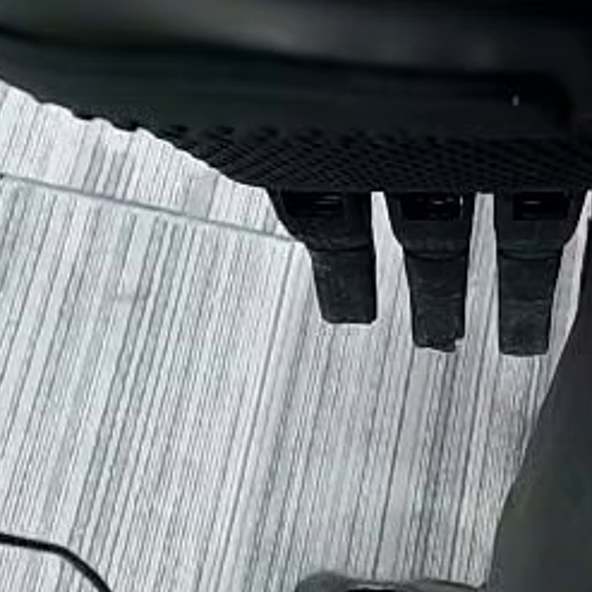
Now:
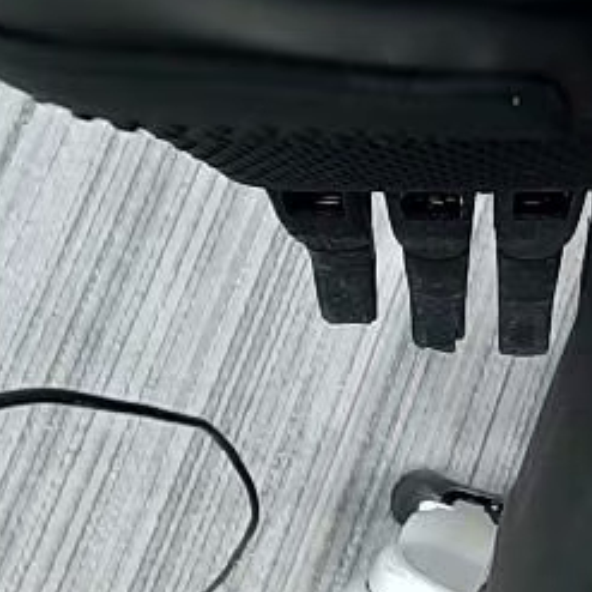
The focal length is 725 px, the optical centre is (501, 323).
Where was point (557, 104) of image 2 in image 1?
on the gripper
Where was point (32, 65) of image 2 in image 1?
on the gripper
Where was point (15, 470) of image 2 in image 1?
out of view
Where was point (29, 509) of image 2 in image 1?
out of view
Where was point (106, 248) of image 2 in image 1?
out of view
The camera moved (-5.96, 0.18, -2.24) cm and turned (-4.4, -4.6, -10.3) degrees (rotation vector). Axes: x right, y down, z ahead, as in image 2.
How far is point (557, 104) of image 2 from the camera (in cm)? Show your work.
Match in image 1: it moves with the camera, so can't triangulate
Estimated depth ≈ 5.7 cm
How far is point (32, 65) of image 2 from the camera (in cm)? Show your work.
Match in image 1: it moves with the camera, so can't triangulate
Estimated depth ≈ 5.7 cm
